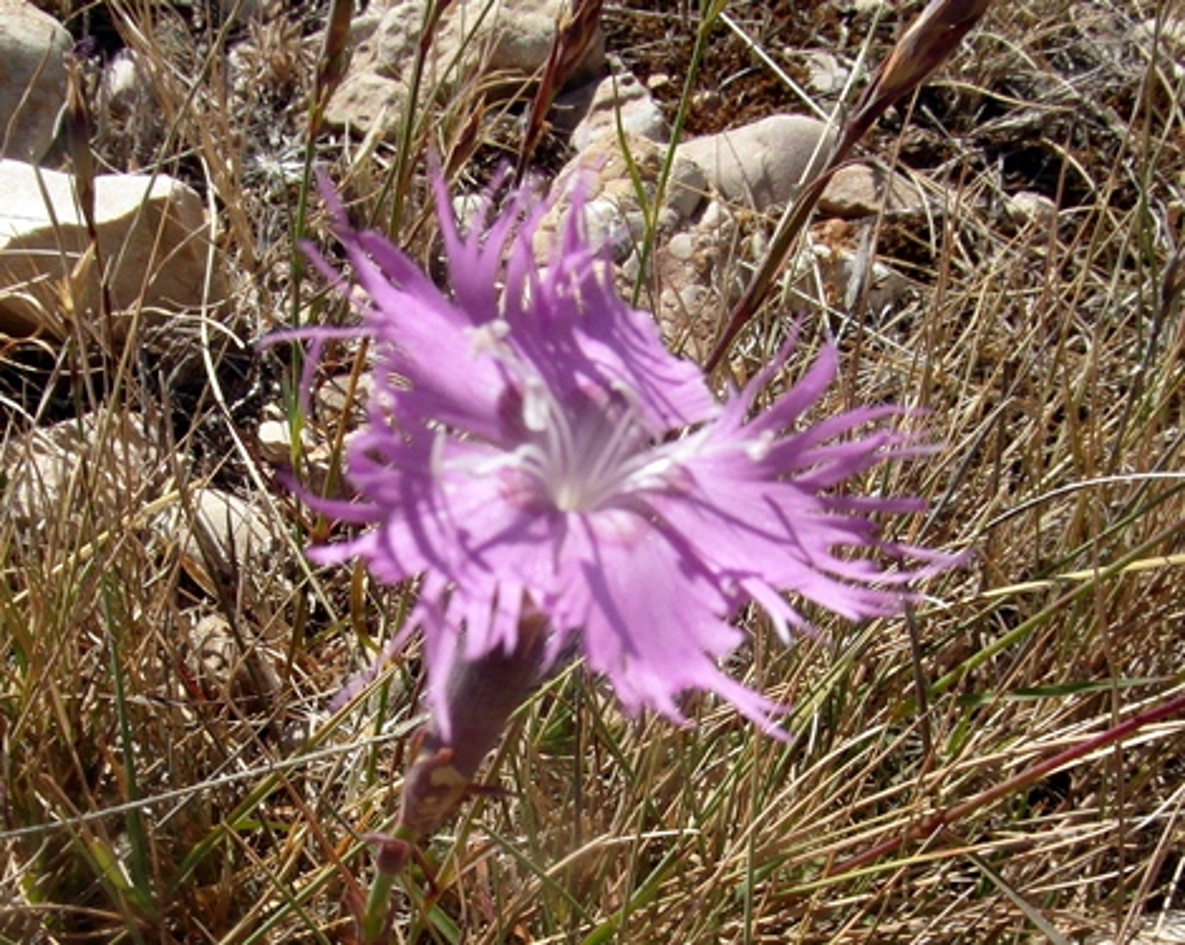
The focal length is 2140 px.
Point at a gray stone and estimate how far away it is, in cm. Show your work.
Pixel: (762, 160)
Edge pixels: (682, 154), (830, 147)
Span in the image = sqrt((830 - 682)^2 + (154 - 147)^2) = 148 px
Real span ≈ 2.5 cm
Distance = focal length * real span / span in the image = 2140 * 2.5 / 148 = 36.1 cm
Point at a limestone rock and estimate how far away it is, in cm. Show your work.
Pixel: (624, 195)
Edge pixels: (543, 223), (702, 172)
Span in the image = sqrt((702 - 543)^2 + (223 - 172)^2) = 167 px
Real span ≈ 2.6 cm
Distance = focal length * real span / span in the image = 2140 * 2.6 / 167 = 33.3 cm
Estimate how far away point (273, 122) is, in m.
0.362
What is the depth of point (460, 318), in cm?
20.7
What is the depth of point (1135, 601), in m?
0.274
